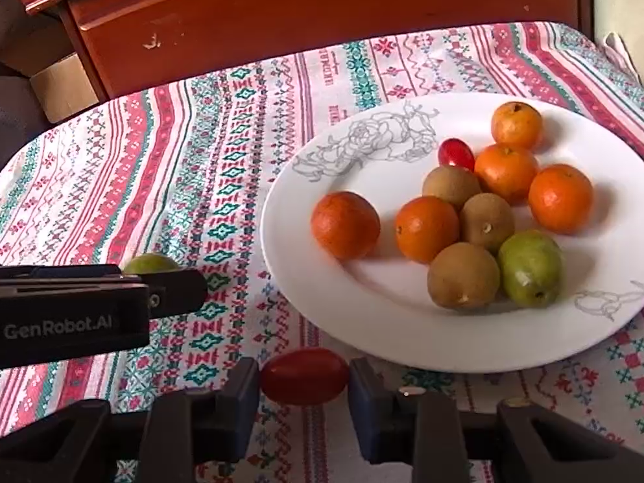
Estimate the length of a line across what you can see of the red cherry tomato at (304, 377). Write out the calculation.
Actual size: about 1.7 cm
Endpoints: (304, 347), (304, 407)
Apparent size = 407 - 347 = 60 px
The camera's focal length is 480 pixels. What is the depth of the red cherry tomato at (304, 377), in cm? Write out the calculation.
Distance = focal length * actual size / apparent size = 480 * 1.7 / 60 = 13.6 cm
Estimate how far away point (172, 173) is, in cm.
32.4
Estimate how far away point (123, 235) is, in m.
0.285
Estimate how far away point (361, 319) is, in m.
0.187
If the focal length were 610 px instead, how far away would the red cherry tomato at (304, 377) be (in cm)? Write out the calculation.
Distance = focal length * actual size / apparent size = 610 * 1.7 / 60 = 17.3 cm
